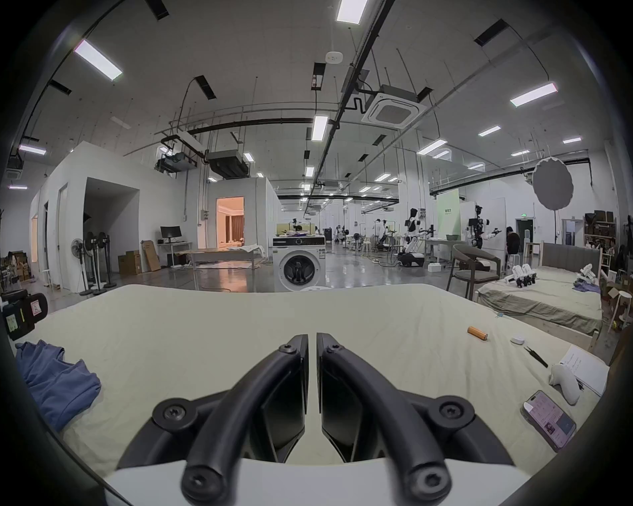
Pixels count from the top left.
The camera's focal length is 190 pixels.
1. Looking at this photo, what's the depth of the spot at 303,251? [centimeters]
207.6
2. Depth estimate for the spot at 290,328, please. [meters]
0.579
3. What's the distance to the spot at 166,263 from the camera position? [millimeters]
4859
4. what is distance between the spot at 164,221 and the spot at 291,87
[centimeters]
576.8
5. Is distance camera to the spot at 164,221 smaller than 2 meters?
No
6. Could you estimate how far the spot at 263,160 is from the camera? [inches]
331.5
